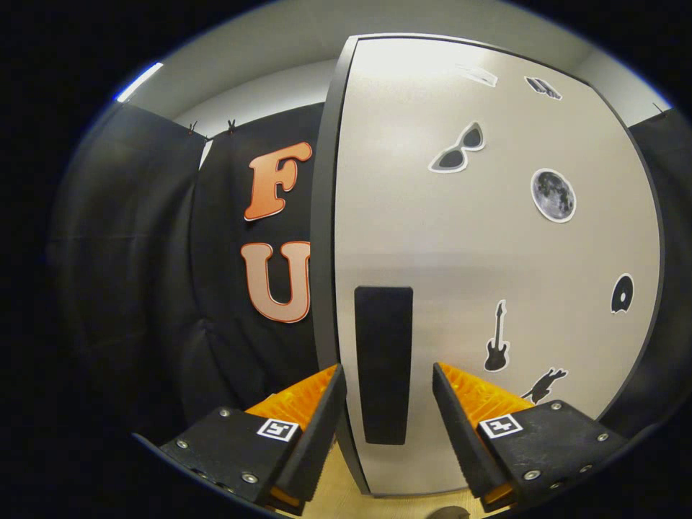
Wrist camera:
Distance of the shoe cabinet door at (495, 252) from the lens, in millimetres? around 128mm
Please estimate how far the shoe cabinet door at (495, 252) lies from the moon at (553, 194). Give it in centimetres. around 7.2cm
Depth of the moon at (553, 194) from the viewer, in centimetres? around 11.3cm
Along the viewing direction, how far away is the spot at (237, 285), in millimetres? around 797mm
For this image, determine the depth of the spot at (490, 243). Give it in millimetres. around 129mm
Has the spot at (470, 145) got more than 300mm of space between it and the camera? no
